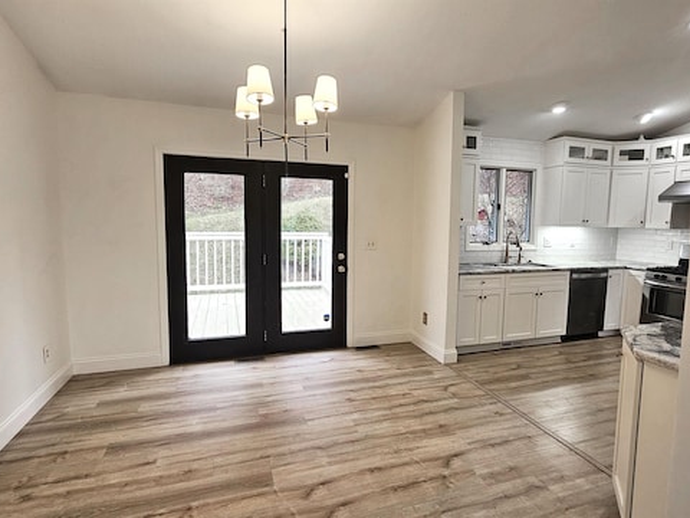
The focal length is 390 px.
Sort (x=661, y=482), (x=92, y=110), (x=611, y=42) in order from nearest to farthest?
1. (x=661, y=482)
2. (x=611, y=42)
3. (x=92, y=110)

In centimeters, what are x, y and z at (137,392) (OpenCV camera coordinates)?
(-171, 110, 331)

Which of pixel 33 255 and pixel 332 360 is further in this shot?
pixel 332 360

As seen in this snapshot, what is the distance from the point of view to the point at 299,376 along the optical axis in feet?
11.8

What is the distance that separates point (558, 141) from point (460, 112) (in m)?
1.97

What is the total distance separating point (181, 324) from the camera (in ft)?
12.9

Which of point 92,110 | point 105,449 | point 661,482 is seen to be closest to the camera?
point 661,482

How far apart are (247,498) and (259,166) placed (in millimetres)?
2948

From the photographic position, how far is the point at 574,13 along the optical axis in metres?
2.64

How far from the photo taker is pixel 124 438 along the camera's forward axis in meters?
2.62

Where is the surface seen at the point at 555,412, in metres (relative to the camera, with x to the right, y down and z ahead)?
(1.62, 1.17, 2.86)

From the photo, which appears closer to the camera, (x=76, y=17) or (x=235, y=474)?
(x=235, y=474)

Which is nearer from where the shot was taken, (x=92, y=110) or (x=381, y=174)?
(x=92, y=110)

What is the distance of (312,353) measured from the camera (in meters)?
4.24

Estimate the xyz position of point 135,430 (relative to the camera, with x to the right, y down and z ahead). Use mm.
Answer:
(-1408, 1162, 2706)

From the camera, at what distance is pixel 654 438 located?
1498 millimetres

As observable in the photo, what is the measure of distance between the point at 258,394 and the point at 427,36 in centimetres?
313

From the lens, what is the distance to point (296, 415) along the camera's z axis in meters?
2.88

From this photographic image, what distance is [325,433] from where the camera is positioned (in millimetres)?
2622

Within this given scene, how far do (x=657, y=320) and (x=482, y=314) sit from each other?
2.04m

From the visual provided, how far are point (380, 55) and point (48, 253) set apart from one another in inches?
124

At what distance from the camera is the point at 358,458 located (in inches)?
92.2

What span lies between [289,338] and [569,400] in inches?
108
